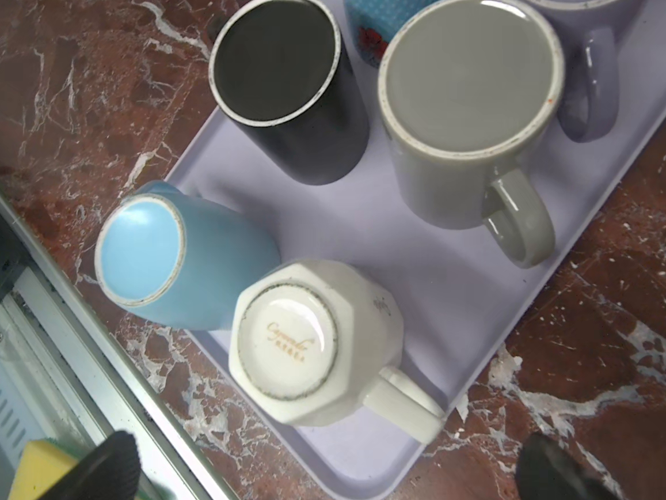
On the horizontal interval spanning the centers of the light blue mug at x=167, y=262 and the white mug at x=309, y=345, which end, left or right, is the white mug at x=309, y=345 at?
Right.

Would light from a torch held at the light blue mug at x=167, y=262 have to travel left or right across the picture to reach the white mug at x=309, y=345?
Right.

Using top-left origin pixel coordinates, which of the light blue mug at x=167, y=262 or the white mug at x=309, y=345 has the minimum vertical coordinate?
The light blue mug.

